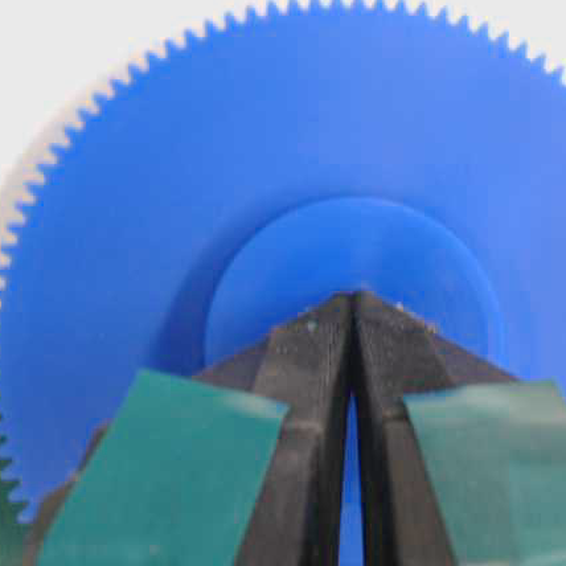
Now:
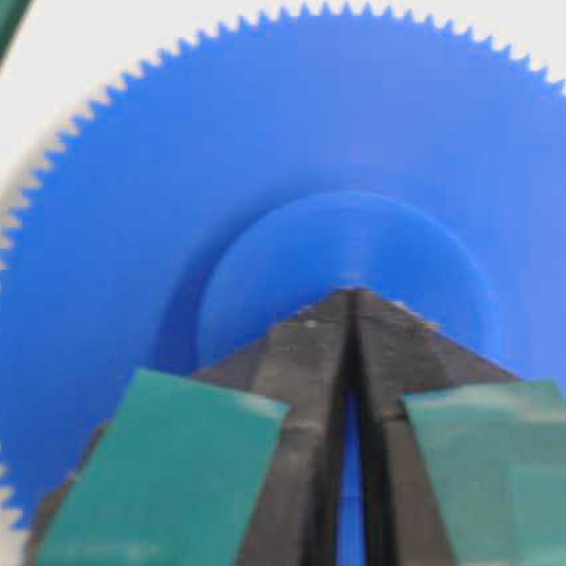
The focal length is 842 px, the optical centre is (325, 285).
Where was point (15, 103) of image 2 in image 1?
out of view
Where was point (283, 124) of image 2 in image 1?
out of view
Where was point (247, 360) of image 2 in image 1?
on the gripper
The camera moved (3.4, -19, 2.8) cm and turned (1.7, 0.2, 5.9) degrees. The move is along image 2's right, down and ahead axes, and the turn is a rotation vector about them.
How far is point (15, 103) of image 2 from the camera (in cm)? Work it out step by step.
Same point in image 1: out of view, so can't triangulate
Estimated depth: about 17.9 cm
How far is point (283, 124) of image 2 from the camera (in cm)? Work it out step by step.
Same point in image 1: out of view, so can't triangulate
Estimated depth: about 16.8 cm
